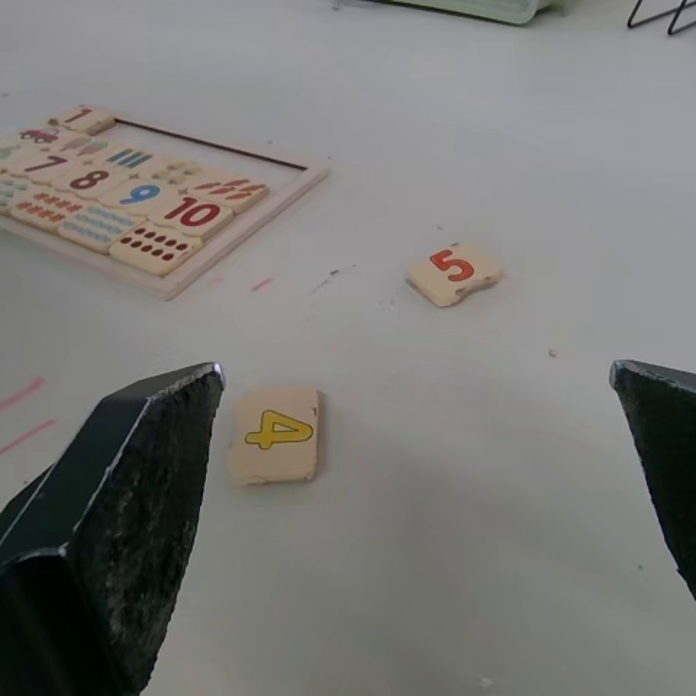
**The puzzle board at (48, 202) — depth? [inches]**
11.3 inches.

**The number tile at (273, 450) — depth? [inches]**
6.8 inches.

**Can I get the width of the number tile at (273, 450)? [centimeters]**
2.5 centimeters.

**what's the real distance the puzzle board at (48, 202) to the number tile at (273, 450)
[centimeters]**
20.5 centimeters.

